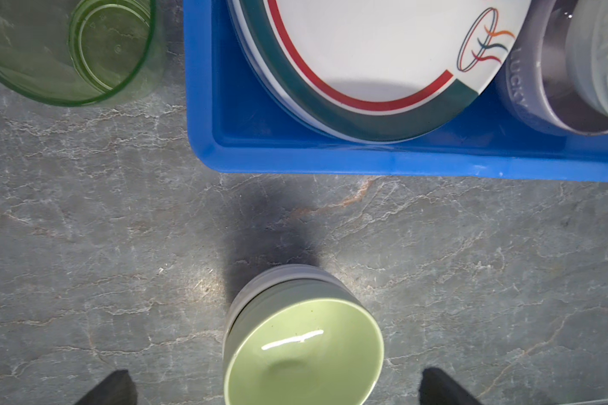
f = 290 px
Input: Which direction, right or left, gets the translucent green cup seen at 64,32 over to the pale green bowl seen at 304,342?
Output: Right.
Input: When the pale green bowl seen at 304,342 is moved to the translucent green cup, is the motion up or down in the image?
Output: Up.
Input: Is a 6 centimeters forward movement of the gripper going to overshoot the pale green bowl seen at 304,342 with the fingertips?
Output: Nope.
